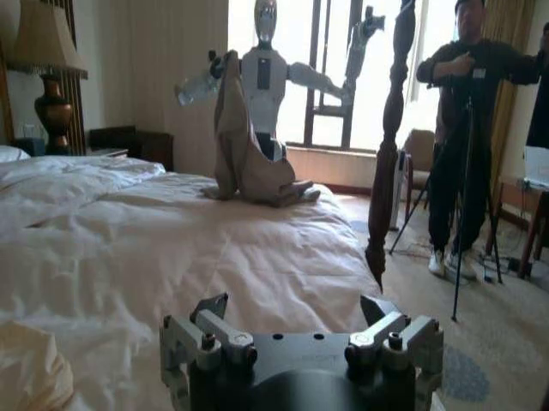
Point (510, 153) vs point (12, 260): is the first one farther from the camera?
yes
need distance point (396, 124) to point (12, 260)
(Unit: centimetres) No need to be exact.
125 cm
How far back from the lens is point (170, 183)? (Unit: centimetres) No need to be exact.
144 cm
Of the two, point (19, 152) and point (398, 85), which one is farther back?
point (19, 152)
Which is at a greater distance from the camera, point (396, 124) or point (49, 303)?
point (396, 124)
